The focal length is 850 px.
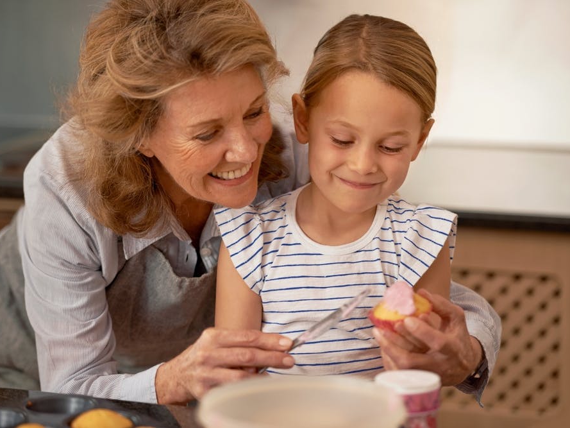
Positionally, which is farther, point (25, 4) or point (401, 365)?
point (25, 4)

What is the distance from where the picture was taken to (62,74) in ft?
10.4

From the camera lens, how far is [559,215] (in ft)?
7.43

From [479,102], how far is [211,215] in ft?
5.25

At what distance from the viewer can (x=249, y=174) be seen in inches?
53.9

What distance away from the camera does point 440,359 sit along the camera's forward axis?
4.00 feet

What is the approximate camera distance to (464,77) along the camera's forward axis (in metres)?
2.89

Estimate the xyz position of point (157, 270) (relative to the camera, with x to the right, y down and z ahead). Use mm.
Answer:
(-241, 107, 1598)

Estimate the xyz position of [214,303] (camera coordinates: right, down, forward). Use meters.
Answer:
(-0.14, 0.18, 1.70)

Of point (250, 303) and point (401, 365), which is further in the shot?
point (250, 303)

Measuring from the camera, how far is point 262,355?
1.17m

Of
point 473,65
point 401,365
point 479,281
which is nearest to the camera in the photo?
point 401,365

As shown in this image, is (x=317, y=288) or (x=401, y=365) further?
(x=317, y=288)

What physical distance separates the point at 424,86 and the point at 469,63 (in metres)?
1.68

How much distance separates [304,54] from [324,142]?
1.75 m

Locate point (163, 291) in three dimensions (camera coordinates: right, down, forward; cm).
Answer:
(-23, 15, 162)

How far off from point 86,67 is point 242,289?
0.45m

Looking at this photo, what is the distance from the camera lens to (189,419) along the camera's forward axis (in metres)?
1.08

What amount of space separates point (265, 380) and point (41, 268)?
2.82ft

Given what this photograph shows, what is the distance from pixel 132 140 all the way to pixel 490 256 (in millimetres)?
1320

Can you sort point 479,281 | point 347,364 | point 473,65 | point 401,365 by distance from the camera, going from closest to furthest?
1. point 401,365
2. point 347,364
3. point 479,281
4. point 473,65

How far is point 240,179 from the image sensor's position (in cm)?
136

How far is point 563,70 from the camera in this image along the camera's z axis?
2.83m
